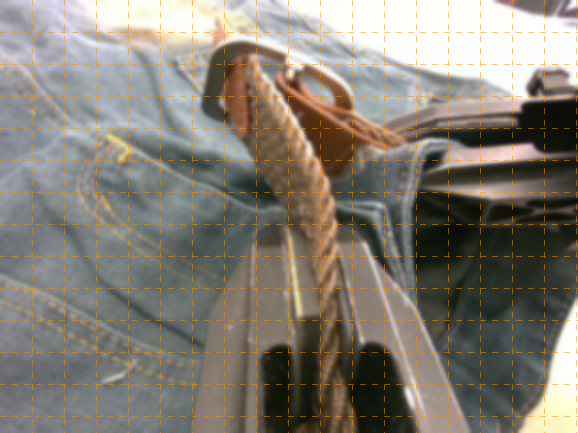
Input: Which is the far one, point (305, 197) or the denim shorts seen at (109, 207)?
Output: The denim shorts seen at (109, 207)
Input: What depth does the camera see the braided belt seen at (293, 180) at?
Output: 8.1 cm
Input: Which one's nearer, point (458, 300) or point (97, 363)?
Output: Point (97, 363)
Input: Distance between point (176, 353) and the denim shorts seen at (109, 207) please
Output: 6.4 cm
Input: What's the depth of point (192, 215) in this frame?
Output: 13.8 cm
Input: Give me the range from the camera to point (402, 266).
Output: 9.5 cm
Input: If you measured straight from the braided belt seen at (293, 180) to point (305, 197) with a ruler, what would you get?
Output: 0.6 cm
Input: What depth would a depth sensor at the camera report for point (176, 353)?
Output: 11.8 cm
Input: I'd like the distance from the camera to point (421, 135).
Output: 12.7 cm
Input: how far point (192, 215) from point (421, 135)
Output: 8.9 cm
